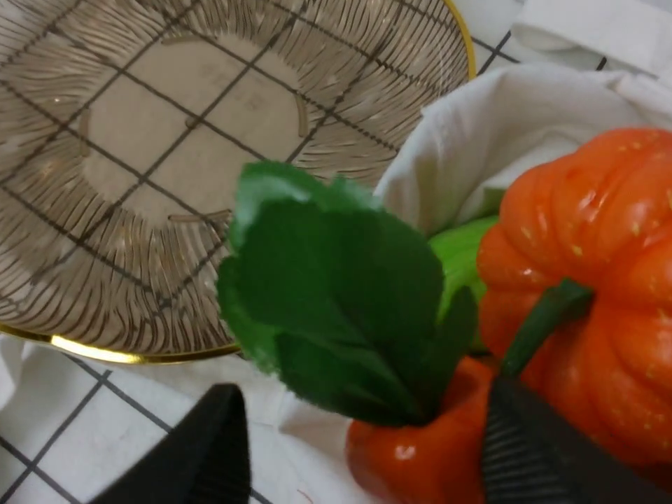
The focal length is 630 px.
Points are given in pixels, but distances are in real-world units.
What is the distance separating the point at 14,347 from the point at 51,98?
0.380 feet

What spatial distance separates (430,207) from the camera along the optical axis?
0.242 metres

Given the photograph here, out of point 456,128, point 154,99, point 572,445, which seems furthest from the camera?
point 154,99

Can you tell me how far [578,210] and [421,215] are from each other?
0.073 meters

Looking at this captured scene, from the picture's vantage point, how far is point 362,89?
0.316m

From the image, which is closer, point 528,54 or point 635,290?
point 635,290

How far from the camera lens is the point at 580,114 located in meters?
0.252

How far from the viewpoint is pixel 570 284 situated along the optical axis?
0.589ft

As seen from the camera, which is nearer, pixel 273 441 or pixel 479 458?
pixel 479 458

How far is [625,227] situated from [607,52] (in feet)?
0.565

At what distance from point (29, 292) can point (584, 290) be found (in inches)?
7.76

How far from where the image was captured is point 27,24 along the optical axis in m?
0.298

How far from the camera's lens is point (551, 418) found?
10.2 cm

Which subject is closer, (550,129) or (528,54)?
(550,129)

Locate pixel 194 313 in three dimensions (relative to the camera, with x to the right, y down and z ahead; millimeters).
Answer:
(-56, 24, 250)

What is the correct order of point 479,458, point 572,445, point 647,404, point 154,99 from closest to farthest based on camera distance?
point 572,445 → point 479,458 → point 647,404 → point 154,99

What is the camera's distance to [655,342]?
0.159m

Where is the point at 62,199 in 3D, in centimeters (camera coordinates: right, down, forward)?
(-11.9, -2.3, 27.8)

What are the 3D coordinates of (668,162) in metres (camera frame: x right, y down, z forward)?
(0.087, -0.024, 0.169)

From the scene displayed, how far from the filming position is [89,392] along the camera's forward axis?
25.8 centimetres

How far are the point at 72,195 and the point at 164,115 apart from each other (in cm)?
5.7

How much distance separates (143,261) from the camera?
270mm

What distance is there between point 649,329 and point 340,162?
0.163 m
